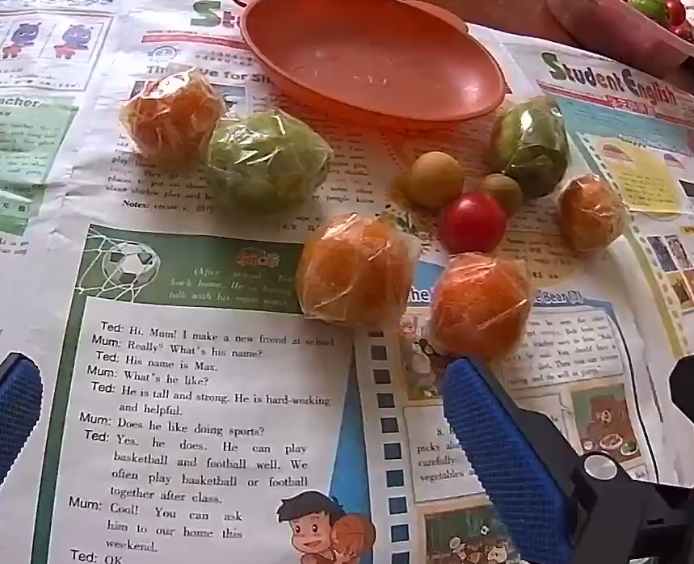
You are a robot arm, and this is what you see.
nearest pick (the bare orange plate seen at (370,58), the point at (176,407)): the point at (176,407)
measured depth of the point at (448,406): 11.9 centimetres
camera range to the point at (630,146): 33.6 centimetres
